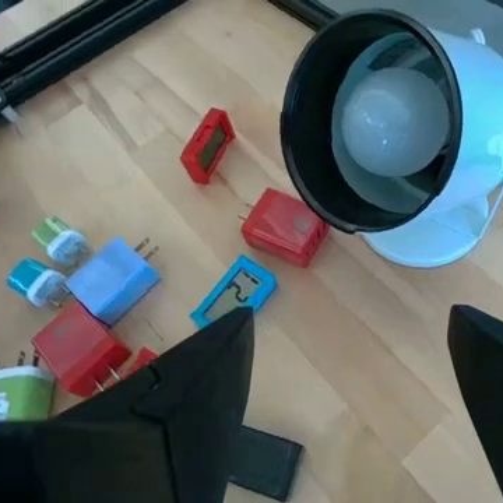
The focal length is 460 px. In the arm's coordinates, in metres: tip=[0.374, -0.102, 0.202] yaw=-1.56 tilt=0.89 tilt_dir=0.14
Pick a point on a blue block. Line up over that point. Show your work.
Blue block: at (115, 278)
Where the gripper would land: (384, 440)
Gap right in the image ≈ -0.199 m
Gap up in the image ≈ 0.117 m
Image right, in the arm's axes = (cos(yaw), sin(yaw)) = (cos(-1.56), sin(-1.56)) = (0.011, -1.000)
Image up, in the arm's axes = (-sin(yaw), cos(yaw)) = (1.000, 0.011)
Move = gap right * image right + gap up * image up = -0.199 * (0.011, -1.000) + 0.117 * (1.000, 0.011) = (0.115, 0.200) m
Goal = tip + move = (0.374, -0.102) + (0.115, 0.200) = (0.489, 0.098) m
Length of the move = sqrt(0.115^2 + 0.200^2) = 0.231 m
Lined up to begin with (within 0.02 m)? 0.231 >= 0.02, so no
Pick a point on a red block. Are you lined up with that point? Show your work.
Red block: at (81, 351)
Where the gripper would land: (384, 440)
Gap right in the image ≈ -0.212 m
Gap up in the image ≈ 0.060 m
Image right, in the arm's axes = (cos(yaw), sin(yaw)) = (cos(-1.56), sin(-1.56)) = (0.011, -1.000)
Image up, in the arm's axes = (-sin(yaw), cos(yaw)) = (1.000, 0.011)
Move = gap right * image right + gap up * image up = -0.212 * (0.011, -1.000) + 0.060 * (1.000, 0.011) = (0.058, 0.213) m
Goal = tip + move = (0.374, -0.102) + (0.058, 0.213) = (0.432, 0.111) m
Length of the move = sqrt(0.058^2 + 0.213^2) = 0.221 m
Lined up (within 0.02 m)? 0.221 >= 0.02, so no
